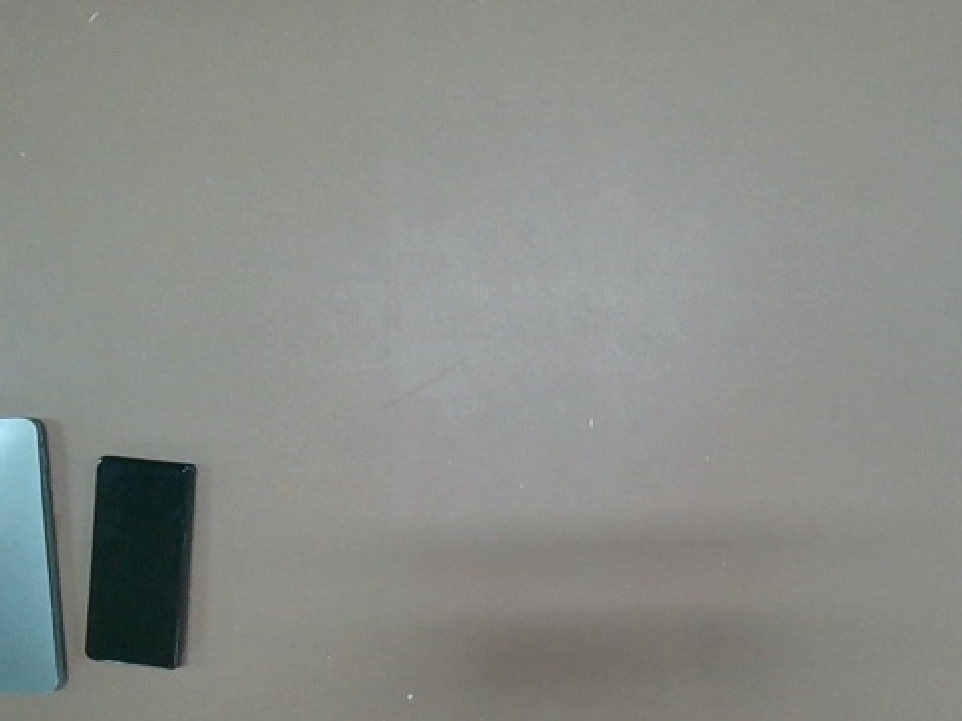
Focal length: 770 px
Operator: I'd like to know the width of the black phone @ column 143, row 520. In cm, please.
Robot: Width-wise, the black phone @ column 143, row 520 comes in at 7.4 centimetres.
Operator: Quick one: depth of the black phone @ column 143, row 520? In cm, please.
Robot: The camera is separated from the black phone @ column 143, row 520 by 56.7 centimetres.
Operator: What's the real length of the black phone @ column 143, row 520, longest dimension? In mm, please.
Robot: The physical length of the black phone @ column 143, row 520 comes to roughly 154 millimetres.
